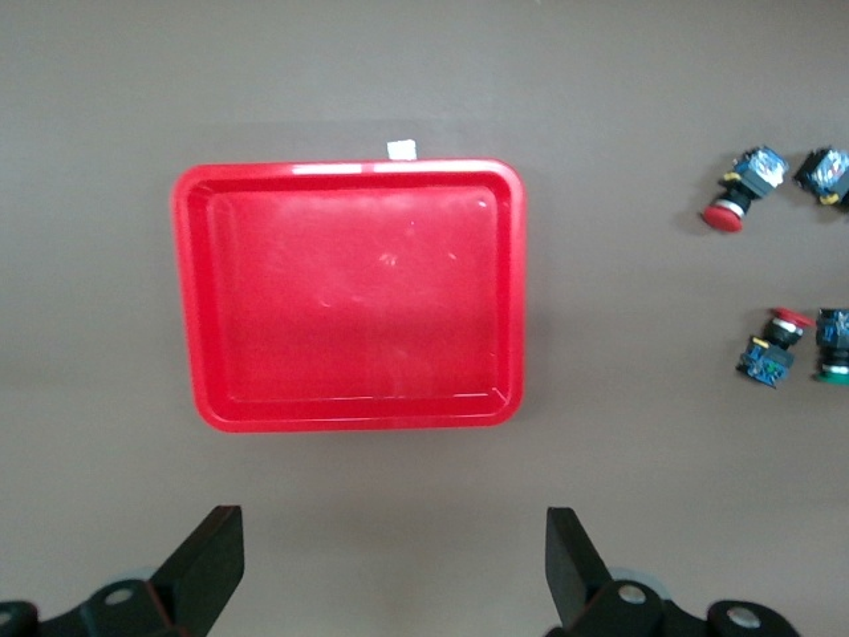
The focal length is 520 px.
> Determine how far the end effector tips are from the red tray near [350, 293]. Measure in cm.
37.8 centimetres
